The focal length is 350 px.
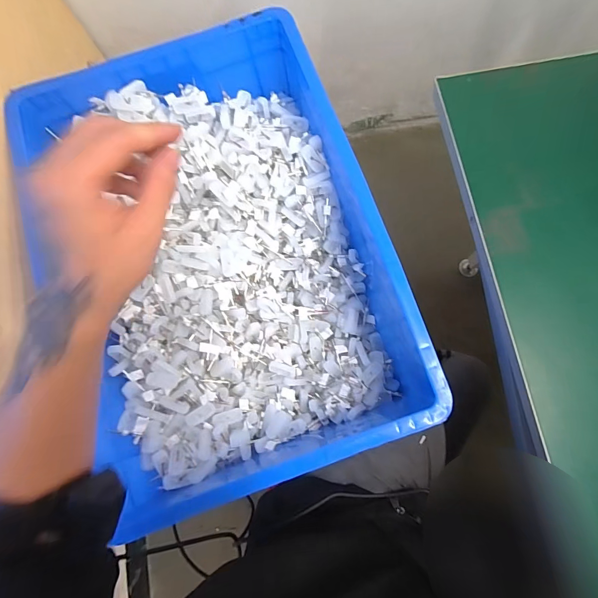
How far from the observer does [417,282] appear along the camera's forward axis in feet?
4.110

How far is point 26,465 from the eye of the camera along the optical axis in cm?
25.9

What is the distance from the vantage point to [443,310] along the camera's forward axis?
3.867 ft

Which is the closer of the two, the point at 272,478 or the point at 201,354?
the point at 272,478

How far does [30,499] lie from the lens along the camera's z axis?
0.870 ft

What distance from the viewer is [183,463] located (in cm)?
48.0

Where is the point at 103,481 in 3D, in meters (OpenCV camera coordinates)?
(-0.146, 0.140, 0.280)

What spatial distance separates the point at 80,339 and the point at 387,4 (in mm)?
1030

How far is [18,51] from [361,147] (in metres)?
0.948

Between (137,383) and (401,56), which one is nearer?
(137,383)

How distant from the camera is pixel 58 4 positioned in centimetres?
70.9

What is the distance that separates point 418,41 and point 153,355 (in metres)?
1.029

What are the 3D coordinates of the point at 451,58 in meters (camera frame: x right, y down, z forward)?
(0.441, -0.683, 0.996)

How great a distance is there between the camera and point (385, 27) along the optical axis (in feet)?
3.010

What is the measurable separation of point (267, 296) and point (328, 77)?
2.574 ft

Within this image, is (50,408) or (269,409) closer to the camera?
(50,408)

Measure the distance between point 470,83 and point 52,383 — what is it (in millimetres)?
537

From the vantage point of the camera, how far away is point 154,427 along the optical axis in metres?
0.494

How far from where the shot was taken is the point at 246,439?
1.680 feet

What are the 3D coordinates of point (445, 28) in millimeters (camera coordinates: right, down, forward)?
(389, -705, 918)

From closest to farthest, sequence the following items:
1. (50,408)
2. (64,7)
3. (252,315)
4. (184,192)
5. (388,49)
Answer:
(50,408) < (184,192) < (252,315) < (64,7) < (388,49)

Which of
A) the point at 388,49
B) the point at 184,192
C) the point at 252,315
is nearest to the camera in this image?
the point at 184,192

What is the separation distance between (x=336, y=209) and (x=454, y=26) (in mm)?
755
